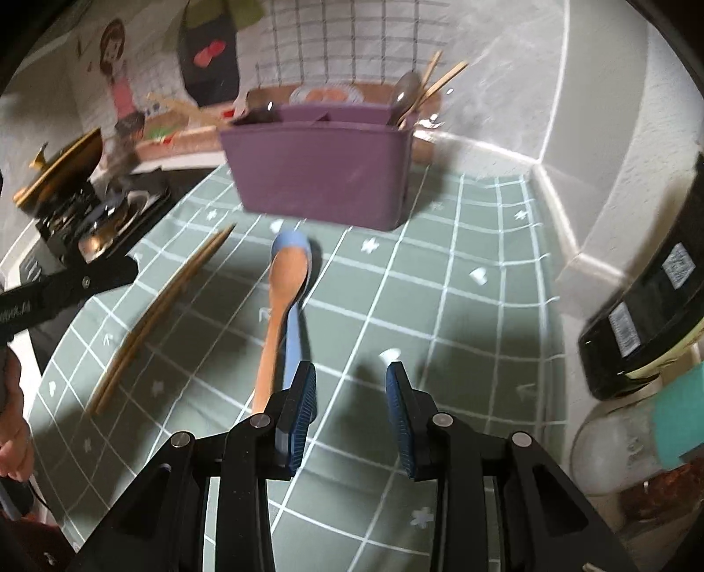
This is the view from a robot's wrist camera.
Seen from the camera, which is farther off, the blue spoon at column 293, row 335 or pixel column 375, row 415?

blue spoon at column 293, row 335

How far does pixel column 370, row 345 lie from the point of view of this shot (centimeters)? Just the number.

18

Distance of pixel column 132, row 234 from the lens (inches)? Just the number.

11

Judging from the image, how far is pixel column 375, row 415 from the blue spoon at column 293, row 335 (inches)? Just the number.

3

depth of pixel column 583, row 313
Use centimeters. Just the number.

18

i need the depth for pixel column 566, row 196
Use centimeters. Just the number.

19

